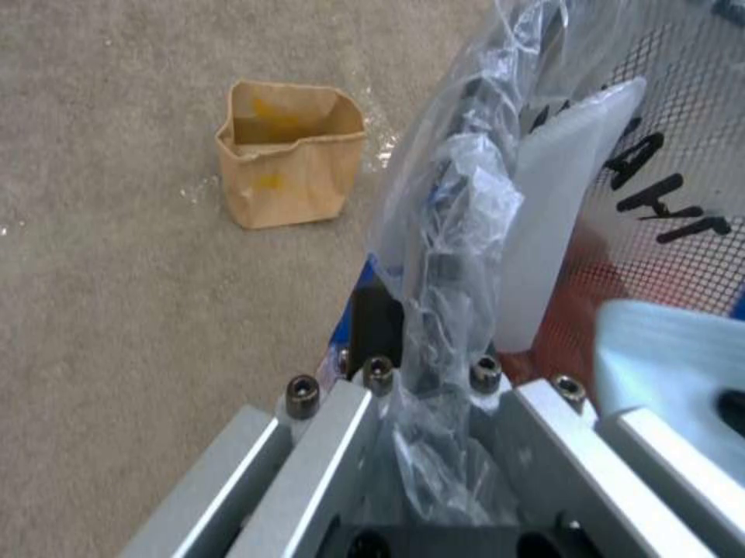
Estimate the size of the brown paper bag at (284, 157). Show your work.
Physical size ≈ 16.7 cm
Opposite edges: (217, 152), (360, 163)
Size in the image = √((360 − 217)² + (163 − 152)²) = 143 px
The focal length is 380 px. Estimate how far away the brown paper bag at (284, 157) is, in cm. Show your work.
Depth = focal length × physical size ÷ size in the image = 380 × 16.7 ÷ 143 = 44.4 cm
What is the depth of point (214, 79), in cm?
49.2
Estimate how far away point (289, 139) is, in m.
0.473
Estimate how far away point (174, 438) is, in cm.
35.1
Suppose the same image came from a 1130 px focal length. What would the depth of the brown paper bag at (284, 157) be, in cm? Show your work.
Depth = focal length × physical size ÷ size in the image = 1130 × 16.7 ÷ 143 = 132.0 cm
